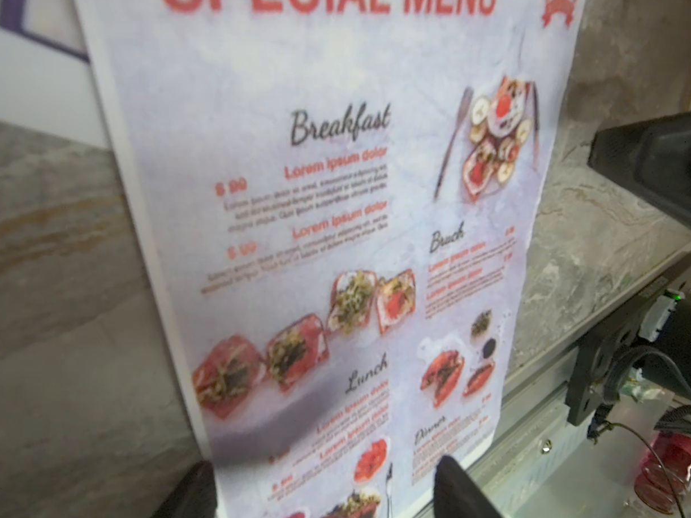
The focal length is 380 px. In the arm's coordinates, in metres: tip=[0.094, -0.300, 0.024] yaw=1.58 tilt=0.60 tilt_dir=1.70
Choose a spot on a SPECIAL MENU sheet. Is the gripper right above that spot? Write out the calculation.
SPECIAL MENU sheet: at (329, 59)
Spot straight below the gripper: (292, 433)
Error right in the image ≈ 0.011 m
Error up in the image ≈ 0.088 m
Image right, in the arm's axes = (cos(yaw), sin(yaw)) = (cos(1.58), sin(1.58)) = (-0.009, 1.000)
Image up, in the arm's axes = (-sin(yaw), cos(yaw)) = (-1.000, -0.009)
Move = error right · image right + error up · image up = 0.011 · (-0.009, 1.000) + 0.088 · (-1.000, -0.009) = (-0.088, 0.010) m
New position = tip + move = (0.094, -0.300) + (-0.088, 0.010) = (0.006, -0.290) m
Distance to move = √((-0.088)² + 0.010²) = 0.089 m
Lined up (within 0.02 m)? 0.089 ≥ 0.02, so no
